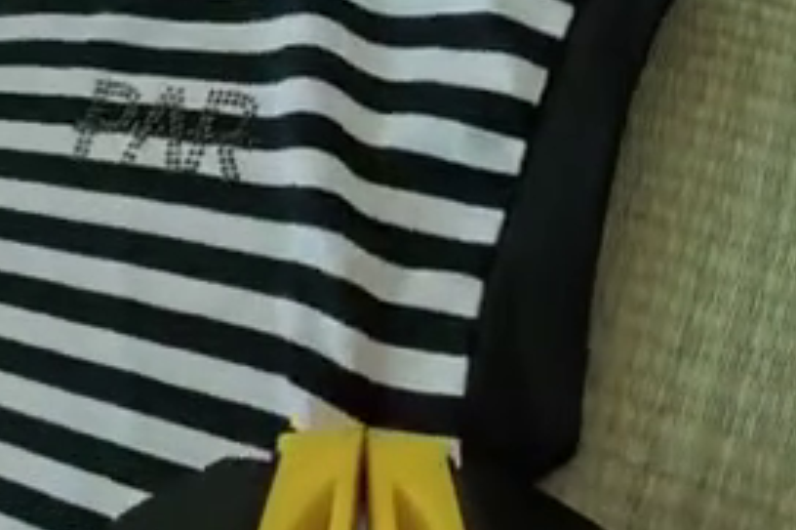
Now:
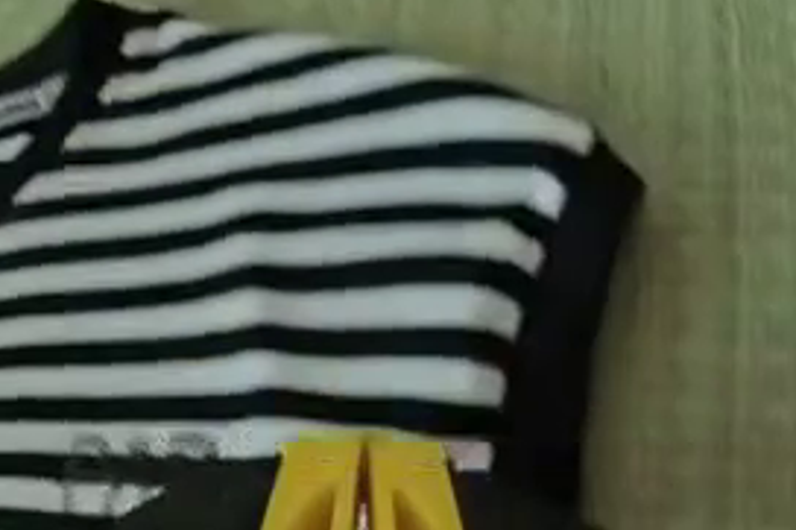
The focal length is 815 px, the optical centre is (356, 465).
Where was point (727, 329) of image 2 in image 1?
[788, 100]
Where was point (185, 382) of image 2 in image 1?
[227, 40]
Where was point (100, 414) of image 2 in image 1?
[129, 65]
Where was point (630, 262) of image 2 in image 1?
[707, 17]
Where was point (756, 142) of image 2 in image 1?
out of view
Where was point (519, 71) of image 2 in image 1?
out of view
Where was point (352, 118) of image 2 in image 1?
out of view
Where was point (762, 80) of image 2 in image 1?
out of view
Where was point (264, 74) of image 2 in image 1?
out of view
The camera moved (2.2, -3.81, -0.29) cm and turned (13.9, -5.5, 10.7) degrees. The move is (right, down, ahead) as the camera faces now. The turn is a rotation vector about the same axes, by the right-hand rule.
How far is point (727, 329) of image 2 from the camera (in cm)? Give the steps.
Same point in image 1: (788, 100)
Lens distortion: too large to triangulate
Depth: about 21.1 cm
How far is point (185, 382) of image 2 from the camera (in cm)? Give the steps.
Same point in image 1: (227, 40)
Lens distortion: too large to triangulate
Depth: about 26.8 cm
